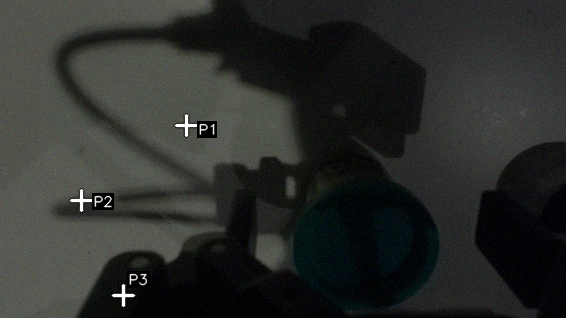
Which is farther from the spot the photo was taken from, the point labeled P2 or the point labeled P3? The point labeled P2.
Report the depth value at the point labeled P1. 20.6 centimetres.
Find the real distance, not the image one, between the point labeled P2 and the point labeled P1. 6.6 centimetres.
